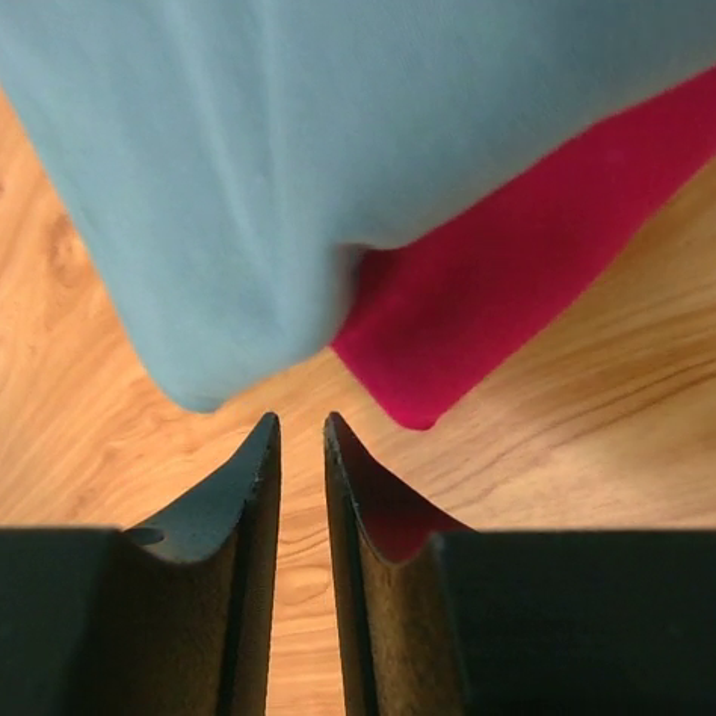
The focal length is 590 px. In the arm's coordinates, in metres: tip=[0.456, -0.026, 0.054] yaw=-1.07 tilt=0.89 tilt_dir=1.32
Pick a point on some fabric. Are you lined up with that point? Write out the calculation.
Fabric: at (234, 141)
Spot straight below the gripper: (391, 388)
Gap right in the picture ≈ -0.024 m
Gap up in the picture ≈ 0.070 m
Picture right, in the arm's axes = (cos(yaw), sin(yaw)) = (cos(-1.07), sin(-1.07)) = (0.480, -0.877)
Picture up, in the arm's axes = (-sin(yaw), cos(yaw)) = (0.877, 0.480)
Move = gap right × picture right + gap up × picture up = -0.024 × (0.480, -0.877) + 0.070 × (0.877, 0.480) = (0.050, 0.055) m
Target = tip + move = (0.456, -0.026) + (0.050, 0.055) = (0.506, 0.029) m
Distance to move = √(0.050² + 0.055²) = 0.074 m
Lined up (within 0.02 m)? 0.074 ≥ 0.02, so no
